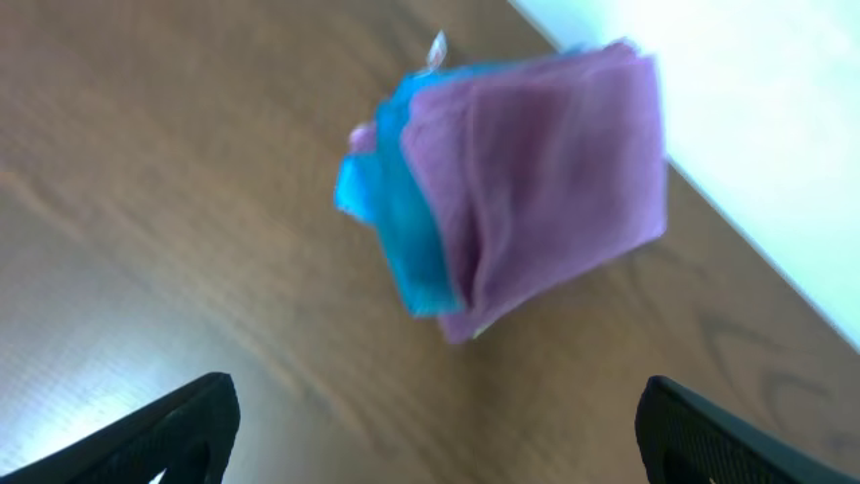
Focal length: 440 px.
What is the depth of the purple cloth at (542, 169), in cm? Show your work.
Actual size ≈ 11.7 cm
Edge pixels: (519, 64), (566, 279)
Size in pixels = √((566 - 519)² + (279 - 64)²) = 220 px
Depth = focal length × actual size / size in pixels = 440 × 11.7 / 220 = 23.4 cm
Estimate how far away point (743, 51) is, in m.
0.33
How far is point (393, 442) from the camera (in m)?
0.31
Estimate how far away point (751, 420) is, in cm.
40.8
